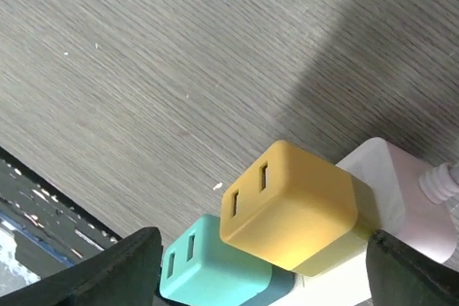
Looking at this image, is the gripper to the left of the white power strip @ 319,298? Return JSON. Answer: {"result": true}
The teal plug @ 213,264 doesn't move. Which way, right or left, does the yellow plug @ 290,201 need to travel in the image to reach it? Return JSON. Answer: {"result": "left"}
Measured from the yellow plug @ 290,201, is the white power strip @ 319,298 up or down in the camera frame? Return JSON. Answer: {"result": "down"}
Where is the yellow plug @ 290,201 vertically in the frame compared to the teal plug @ 213,264, up or down? Return JSON. Answer: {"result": "up"}
